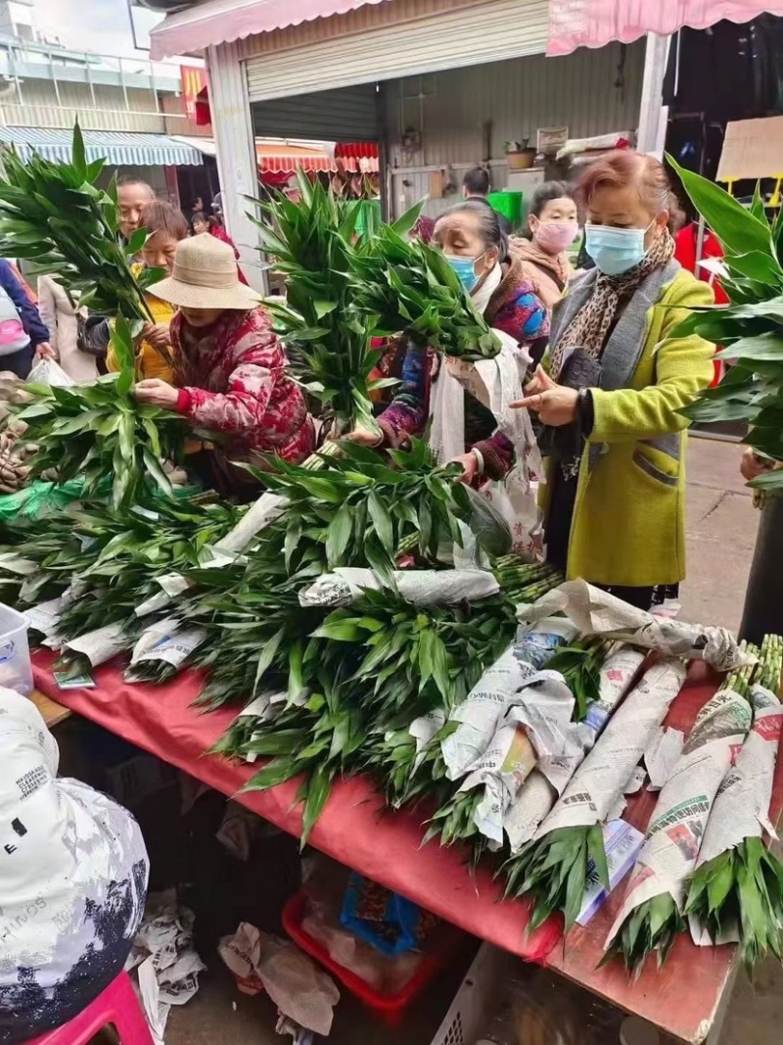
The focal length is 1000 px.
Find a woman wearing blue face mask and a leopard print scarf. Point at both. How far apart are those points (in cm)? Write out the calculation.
Woman wearing blue face mask: at (621, 389), depth ≈ 248.1 cm
Leopard print scarf: at (608, 305), depth ≈ 257.1 cm
Gap in the image plane ≈ 22.9 cm
Depth gap = 257.1 - 248.1 = 9.0 cm
Straight-line distance = √(gap in the image plane² + depth gap²) = √(22.9² + 9.0²) = 24.6 cm
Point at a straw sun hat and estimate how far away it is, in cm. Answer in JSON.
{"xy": [205, 277], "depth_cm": 274.1}
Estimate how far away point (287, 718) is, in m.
2.089
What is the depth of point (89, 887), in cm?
194.1
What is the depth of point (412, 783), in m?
1.910
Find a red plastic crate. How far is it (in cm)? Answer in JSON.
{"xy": [356, 983], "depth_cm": 236.2}
